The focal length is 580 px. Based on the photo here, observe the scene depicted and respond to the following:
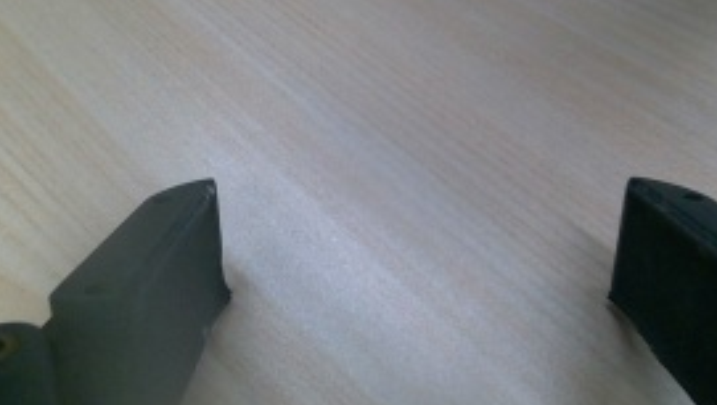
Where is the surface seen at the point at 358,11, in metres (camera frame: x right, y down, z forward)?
(0.000, -0.046, 0.138)

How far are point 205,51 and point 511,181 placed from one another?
7.6 centimetres

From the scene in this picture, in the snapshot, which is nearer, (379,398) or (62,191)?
(379,398)

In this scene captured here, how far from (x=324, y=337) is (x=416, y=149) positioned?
43mm

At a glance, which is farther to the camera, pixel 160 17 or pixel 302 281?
pixel 160 17

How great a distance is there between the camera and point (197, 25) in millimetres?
138

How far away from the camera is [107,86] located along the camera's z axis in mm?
130

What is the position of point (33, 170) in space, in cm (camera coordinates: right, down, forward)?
(-6.7, -0.7, 12.0)

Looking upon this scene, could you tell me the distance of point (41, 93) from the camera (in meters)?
0.129

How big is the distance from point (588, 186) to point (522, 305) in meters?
0.029

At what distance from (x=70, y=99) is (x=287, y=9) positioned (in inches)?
2.12

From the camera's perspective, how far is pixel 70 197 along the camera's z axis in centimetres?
11.7

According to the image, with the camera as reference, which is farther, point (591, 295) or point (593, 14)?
point (593, 14)

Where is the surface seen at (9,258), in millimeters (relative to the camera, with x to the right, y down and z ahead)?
(-66, 10, 111)

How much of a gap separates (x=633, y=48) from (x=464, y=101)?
43 mm

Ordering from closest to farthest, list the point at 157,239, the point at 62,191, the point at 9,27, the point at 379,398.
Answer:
the point at 157,239 → the point at 379,398 → the point at 62,191 → the point at 9,27

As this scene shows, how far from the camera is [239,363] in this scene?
0.100 metres

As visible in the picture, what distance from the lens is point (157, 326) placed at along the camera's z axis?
2.70 inches

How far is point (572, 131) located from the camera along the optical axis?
0.120m

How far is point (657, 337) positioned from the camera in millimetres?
80

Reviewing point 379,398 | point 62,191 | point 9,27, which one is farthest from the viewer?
point 9,27

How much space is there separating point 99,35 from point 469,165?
0.305ft

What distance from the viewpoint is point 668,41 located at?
131 millimetres
